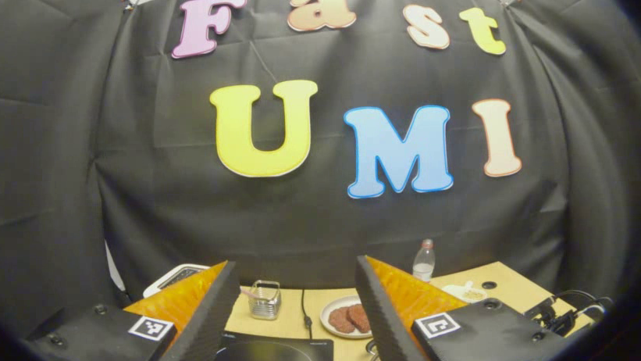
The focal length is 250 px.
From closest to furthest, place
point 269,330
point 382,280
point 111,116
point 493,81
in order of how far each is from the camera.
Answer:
1. point 382,280
2. point 269,330
3. point 111,116
4. point 493,81

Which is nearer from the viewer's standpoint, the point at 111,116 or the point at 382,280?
the point at 382,280

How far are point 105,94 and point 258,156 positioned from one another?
0.735 meters

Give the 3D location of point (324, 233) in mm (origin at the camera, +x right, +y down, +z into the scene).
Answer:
(15, 196, 801)

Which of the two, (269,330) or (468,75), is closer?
(269,330)

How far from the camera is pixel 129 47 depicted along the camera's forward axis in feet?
2.257

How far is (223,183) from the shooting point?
760 mm

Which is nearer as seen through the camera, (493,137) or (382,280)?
(382,280)

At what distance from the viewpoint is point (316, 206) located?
2.587 ft

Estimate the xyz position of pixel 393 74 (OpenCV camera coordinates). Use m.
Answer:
(0.269, -0.411, 0.779)

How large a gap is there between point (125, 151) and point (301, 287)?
2.821 ft

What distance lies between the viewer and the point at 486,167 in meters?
0.788

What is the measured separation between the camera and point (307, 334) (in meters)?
0.560

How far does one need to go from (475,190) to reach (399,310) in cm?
88.7

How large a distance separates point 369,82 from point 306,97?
0.748 feet

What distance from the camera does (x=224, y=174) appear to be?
0.757 meters

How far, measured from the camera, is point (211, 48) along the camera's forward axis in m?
0.750

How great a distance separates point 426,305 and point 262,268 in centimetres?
81.1

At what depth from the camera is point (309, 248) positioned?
807 millimetres

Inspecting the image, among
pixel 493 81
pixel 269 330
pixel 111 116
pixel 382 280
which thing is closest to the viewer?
pixel 382 280

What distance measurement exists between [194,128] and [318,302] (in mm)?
770

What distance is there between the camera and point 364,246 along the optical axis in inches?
32.04

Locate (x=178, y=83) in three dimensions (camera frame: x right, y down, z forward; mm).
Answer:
(-508, -387, 730)
